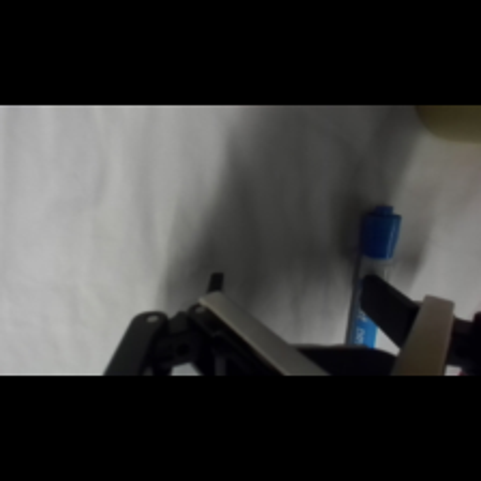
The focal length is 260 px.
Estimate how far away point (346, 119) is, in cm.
14.2
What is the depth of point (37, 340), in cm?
18.2
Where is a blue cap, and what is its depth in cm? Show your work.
Location: (381, 228)
Edges: (381, 207), (381, 258)
Apparent span = 258 - 207 = 51 px
True span ≈ 3.0 cm
Depth = focal length * true span / apparent span = 260 * 3.0 / 51 = 15.3 cm
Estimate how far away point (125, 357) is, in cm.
8.1
